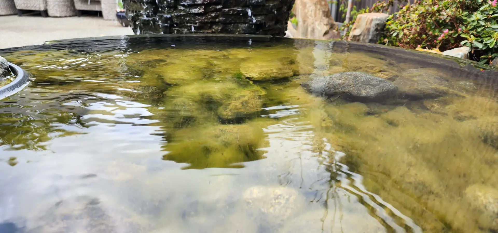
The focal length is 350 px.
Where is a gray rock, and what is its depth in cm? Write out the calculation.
Position in the image: (352, 87)
Endpoints: (302, 84), (396, 90)
Span in the image = √((396 - 302)² + (90 - 84)²) = 94 px
Real span ≈ 27.0 cm
Depth = focal length · real span / span in the image = 350 · 27.0 / 94 = 100.5 cm
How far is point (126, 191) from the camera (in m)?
0.578
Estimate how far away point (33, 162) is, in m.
0.628
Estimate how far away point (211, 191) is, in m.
0.578
